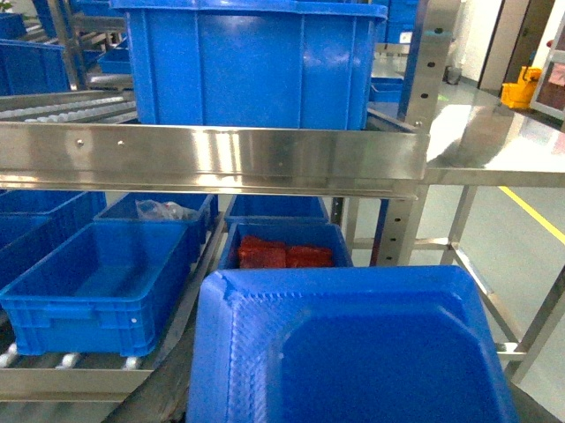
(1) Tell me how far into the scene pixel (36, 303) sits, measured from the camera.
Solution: 0.766 m
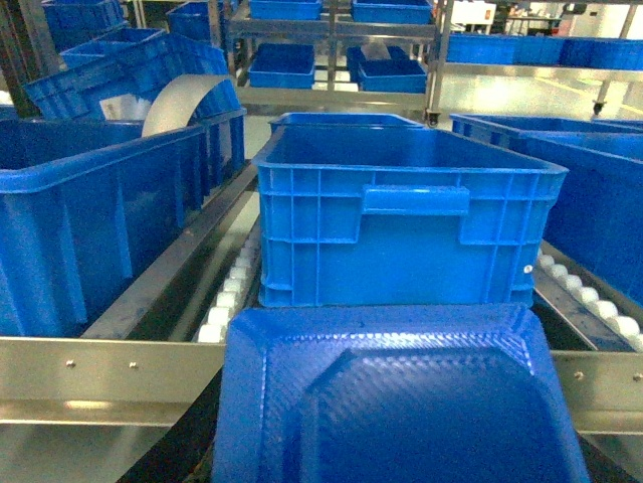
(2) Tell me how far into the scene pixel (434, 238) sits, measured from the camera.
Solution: 0.418 m
